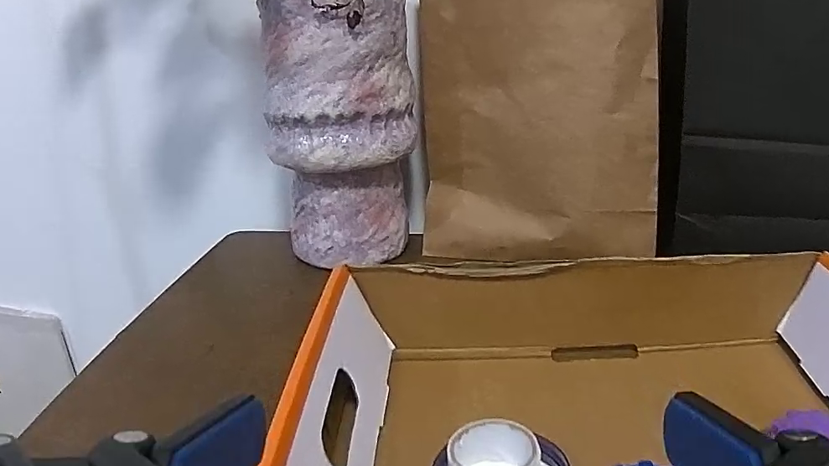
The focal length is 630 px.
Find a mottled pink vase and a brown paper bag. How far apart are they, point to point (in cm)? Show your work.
Mottled pink vase: at (341, 117), depth: about 48.3 cm
Brown paper bag: at (536, 54), depth: about 50.9 cm
Offset across the image: about 16.9 cm
Depth offset = 50.9 - 48.3 = 2.6 cm
Total distance = sqrt(offset across the image^2 + depth offset^2) = sqrt(16.9^2 + 2.6^2) = 17.1 cm
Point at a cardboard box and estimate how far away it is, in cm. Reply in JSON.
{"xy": [578, 352], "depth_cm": 41.4}
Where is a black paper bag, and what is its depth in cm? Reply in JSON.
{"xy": [811, 46], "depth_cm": 42.8}
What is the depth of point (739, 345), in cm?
41.4
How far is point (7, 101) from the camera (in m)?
0.653
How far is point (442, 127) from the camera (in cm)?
55.7
